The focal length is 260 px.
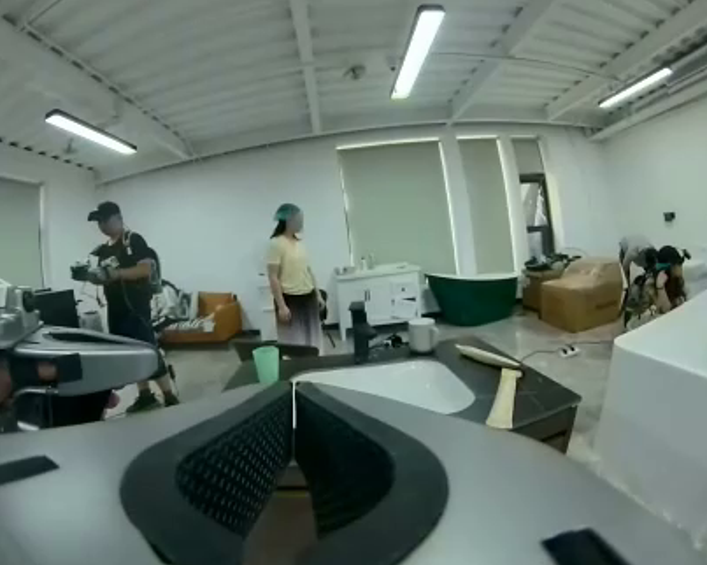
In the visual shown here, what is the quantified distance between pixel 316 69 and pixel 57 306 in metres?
2.80

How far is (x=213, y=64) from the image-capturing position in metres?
1.64

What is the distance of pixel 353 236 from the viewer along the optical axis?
367.1 centimetres

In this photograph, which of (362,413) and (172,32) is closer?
(362,413)

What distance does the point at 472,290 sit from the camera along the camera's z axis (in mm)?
3098

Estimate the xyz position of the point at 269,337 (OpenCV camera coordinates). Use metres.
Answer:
(-1.058, 0.728, 3.274)

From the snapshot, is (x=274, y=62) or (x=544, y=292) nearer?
(x=274, y=62)

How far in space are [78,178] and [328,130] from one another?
395.6 centimetres

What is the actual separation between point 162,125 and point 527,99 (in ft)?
16.30

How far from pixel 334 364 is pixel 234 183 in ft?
10.95

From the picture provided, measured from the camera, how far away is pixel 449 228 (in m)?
3.80

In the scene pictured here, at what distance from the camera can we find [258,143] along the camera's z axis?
3.11m

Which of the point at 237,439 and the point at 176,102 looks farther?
the point at 176,102

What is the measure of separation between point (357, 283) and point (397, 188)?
1.54m

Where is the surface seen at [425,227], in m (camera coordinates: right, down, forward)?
(1.040, -0.770, 3.756)

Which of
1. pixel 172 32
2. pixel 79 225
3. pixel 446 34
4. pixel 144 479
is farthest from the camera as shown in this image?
pixel 79 225

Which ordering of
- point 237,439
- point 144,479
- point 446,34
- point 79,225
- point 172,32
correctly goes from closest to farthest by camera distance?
point 144,479 → point 237,439 → point 172,32 → point 446,34 → point 79,225

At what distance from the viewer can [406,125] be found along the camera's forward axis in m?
3.50

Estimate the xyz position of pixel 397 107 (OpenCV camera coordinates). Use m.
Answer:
(0.677, -2.332, 3.187)

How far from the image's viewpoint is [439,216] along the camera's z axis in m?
3.76

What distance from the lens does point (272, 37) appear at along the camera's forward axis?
1.53 m

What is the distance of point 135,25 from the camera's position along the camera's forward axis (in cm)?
92.9

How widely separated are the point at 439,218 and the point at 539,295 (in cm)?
167.1
